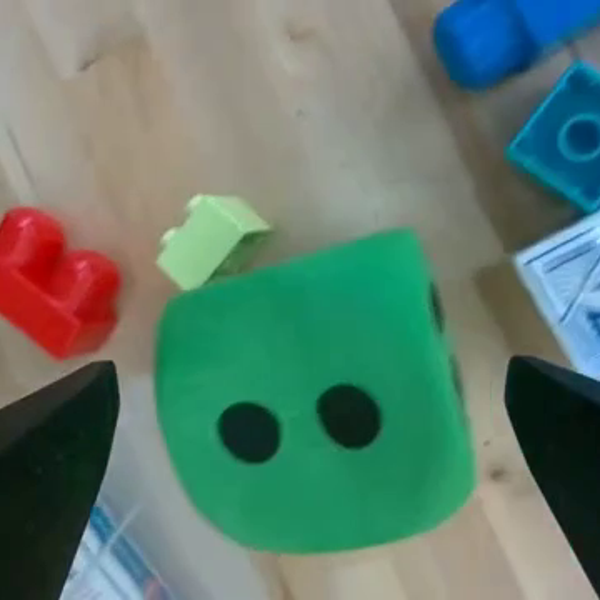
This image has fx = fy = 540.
Turning the photo upside down by flipping it top to bottom, on which side would the pale green block at 207,247 appear, right or left?
left
If the image were wrongly displayed as its mirror image, which way would one look from the pale green block at 207,247 to find the red block at 49,285, right or left?
right
If the image were displayed upside down on a monitor, which of the red block at 49,285 or the green die at 312,415 would a viewer see further down the screen?
the red block
Suppose I rotate this shot 90° clockwise to make it portrait. Will the green die at 312,415 sit lower or higher in the frame than the red block at 49,285?
lower
Measuring distance in pixels from the image's bottom edge, which of the green die at 312,415 or the pale green block at 207,247 is closer?
the green die
If a point cloud filter discards everything nearer than a cutoff distance, which of the red block at 49,285 or the green die at 312,415 could survive while the other is cut?
the red block
